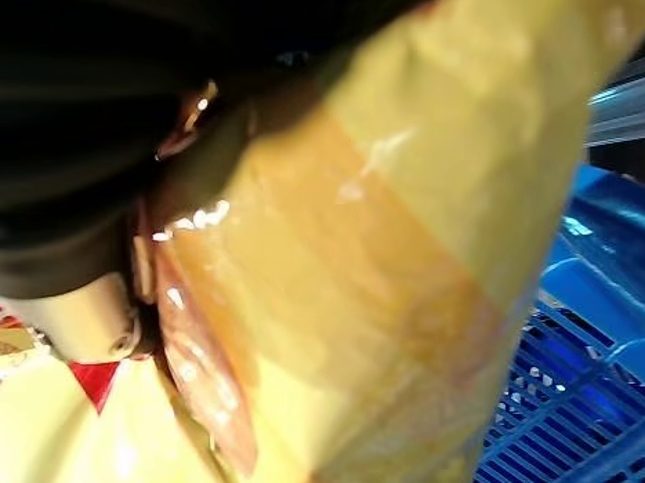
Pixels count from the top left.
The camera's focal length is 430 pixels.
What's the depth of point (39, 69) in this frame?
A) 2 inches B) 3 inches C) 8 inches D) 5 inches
A) 2 inches
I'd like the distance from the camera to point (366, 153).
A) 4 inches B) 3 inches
B) 3 inches
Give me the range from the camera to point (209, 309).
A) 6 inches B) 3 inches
B) 3 inches
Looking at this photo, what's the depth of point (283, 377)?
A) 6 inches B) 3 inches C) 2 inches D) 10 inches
B) 3 inches
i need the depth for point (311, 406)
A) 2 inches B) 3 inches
B) 3 inches
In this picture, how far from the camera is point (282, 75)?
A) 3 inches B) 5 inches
A) 3 inches
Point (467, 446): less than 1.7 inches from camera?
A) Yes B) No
B) No
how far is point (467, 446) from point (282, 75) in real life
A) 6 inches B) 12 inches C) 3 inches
C) 3 inches
